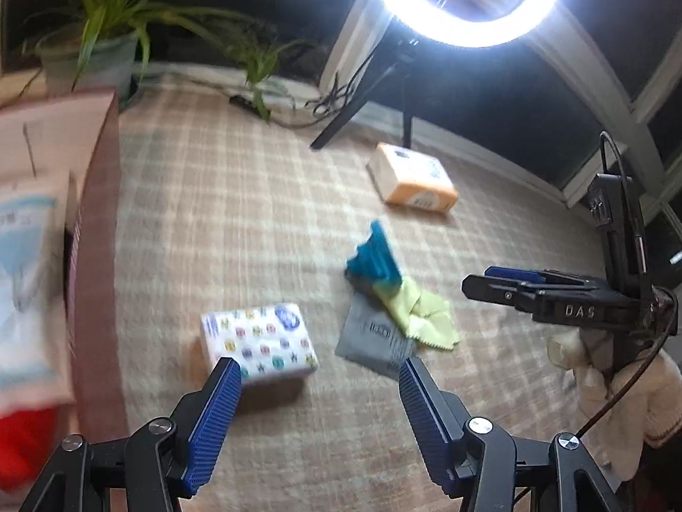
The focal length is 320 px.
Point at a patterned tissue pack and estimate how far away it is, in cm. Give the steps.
Pixel: (259, 342)
Edges: (252, 308), (266, 384)
Apparent size = √((266 − 252)² + (384 − 308)²) = 77 px
Physical size ≈ 5.5 cm
Distance from the camera = focal length × physical size / apparent size = 320 × 5.5 / 77 = 22.9 cm
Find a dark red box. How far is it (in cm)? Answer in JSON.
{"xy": [98, 267], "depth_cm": 16.8}
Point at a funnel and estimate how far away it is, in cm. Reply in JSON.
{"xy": [375, 258], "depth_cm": 29.0}
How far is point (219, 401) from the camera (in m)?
0.094
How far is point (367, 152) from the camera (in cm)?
46.5
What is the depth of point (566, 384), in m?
0.340
